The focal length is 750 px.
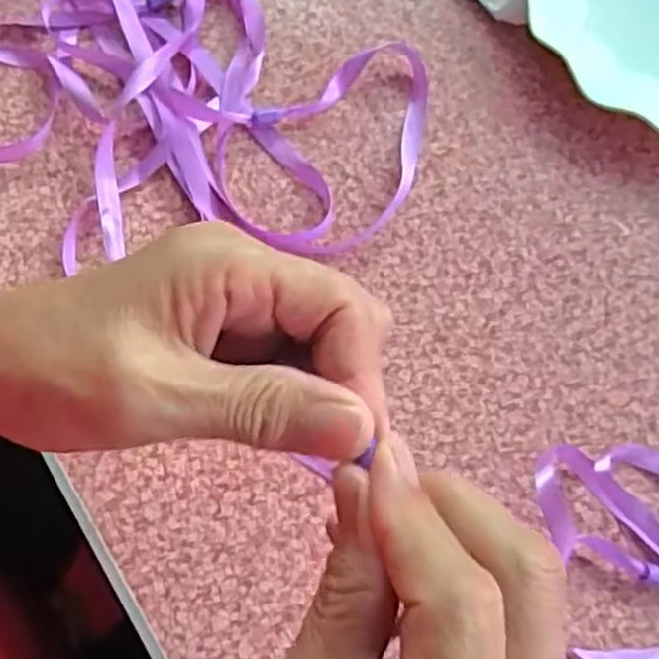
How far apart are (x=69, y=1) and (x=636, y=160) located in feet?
1.03

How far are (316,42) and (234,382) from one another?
26.0cm

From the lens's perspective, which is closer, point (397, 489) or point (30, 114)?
point (397, 489)

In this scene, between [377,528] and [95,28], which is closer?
[377,528]

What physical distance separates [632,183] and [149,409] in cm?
29.9

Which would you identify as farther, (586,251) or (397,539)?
(586,251)

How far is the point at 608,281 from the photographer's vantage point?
0.37 metres

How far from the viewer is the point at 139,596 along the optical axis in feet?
1.03

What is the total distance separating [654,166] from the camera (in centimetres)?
39.2

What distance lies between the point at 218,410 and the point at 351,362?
39mm

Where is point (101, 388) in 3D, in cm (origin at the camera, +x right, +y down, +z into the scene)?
(-6.0, 1.5, 19.5)

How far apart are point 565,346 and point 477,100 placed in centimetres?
13.9

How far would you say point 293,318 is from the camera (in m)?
0.21

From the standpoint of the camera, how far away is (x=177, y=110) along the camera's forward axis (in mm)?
365

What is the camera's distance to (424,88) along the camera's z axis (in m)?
0.39

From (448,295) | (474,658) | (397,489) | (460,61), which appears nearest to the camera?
(474,658)

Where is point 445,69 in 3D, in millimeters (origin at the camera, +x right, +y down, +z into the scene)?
(63, -142, 400)

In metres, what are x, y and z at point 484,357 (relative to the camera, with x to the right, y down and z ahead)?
(0.073, 0.013, 0.357)

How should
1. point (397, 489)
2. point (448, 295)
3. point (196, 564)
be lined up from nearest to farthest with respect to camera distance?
point (397, 489) → point (196, 564) → point (448, 295)

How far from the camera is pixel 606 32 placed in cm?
40.5

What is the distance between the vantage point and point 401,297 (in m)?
0.36

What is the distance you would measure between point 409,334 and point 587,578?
0.13m

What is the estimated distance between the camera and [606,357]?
36.2 cm
